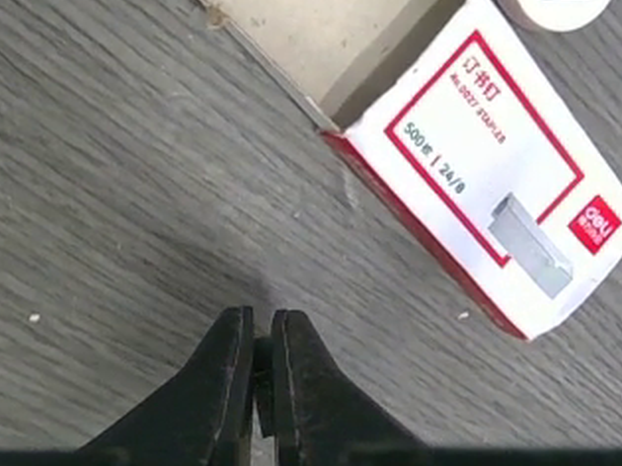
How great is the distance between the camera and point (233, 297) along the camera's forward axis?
0.15m

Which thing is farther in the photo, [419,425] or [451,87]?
[419,425]

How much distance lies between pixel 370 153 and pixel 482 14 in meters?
0.03

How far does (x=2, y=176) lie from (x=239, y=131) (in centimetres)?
4.3

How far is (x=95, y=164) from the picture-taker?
138mm

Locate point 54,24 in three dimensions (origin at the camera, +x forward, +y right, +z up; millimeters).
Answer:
(129, -43, 35)

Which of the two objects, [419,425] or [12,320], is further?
[419,425]

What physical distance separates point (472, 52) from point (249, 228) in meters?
0.05

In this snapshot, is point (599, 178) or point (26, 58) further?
point (599, 178)

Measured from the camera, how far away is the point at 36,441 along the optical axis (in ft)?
0.48

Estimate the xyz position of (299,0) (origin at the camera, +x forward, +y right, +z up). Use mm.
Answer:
(142, -2, 43)

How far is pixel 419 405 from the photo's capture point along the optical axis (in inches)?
7.03

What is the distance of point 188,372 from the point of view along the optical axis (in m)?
0.11

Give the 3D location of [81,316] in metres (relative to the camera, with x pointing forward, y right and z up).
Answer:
(0.143, -0.043, -0.016)

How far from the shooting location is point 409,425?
0.18 meters

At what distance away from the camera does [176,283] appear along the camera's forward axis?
149 millimetres

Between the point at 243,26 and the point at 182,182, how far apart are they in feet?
0.10

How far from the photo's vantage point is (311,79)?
147 millimetres

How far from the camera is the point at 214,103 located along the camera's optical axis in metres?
0.14

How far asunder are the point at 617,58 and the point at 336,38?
0.228 ft
